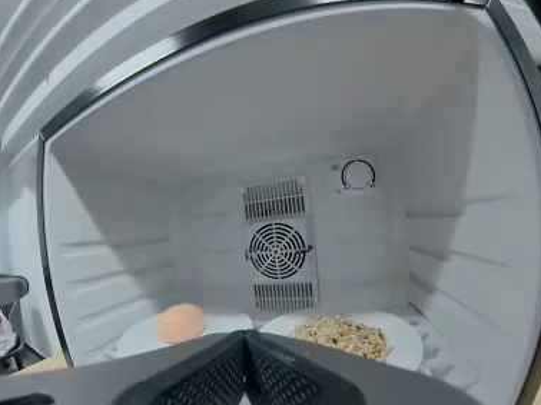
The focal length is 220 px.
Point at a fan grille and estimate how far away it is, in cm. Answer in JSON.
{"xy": [281, 248], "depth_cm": 30.2}
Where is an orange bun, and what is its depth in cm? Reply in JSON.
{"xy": [181, 324], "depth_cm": 22.0}
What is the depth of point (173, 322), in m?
0.219
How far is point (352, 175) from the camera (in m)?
0.273
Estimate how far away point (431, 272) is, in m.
0.178
